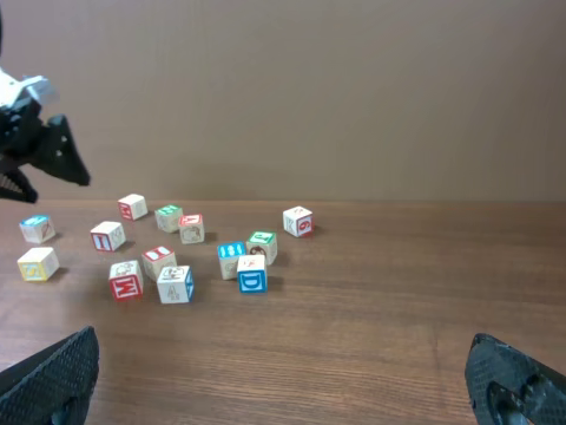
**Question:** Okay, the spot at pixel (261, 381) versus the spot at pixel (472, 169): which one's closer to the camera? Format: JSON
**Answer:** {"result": "spot at pixel (261, 381)"}

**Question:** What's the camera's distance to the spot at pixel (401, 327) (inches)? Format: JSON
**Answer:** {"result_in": 13.9}

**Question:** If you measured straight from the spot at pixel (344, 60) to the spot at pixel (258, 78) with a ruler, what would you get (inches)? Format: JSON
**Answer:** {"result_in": 5.0}

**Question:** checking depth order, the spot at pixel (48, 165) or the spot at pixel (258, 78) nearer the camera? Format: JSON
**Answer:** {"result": "spot at pixel (48, 165)"}

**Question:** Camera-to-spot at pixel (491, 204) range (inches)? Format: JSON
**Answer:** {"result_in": 22.7}

